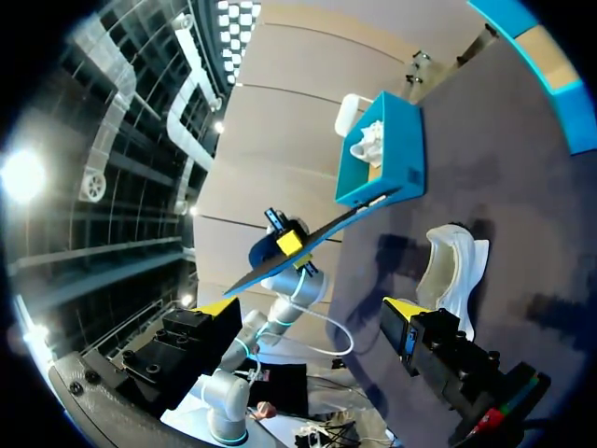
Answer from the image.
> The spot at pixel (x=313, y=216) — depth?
That's 1.83 m.
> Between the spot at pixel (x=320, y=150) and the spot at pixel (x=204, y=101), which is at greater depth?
Looks like the spot at pixel (x=204, y=101).
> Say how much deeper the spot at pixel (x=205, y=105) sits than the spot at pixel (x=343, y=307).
Roughly 3.86 m.
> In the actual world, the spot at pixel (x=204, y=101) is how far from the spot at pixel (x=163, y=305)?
Around 6.84 m, point to point.
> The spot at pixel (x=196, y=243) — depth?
1.67 m, roughly.
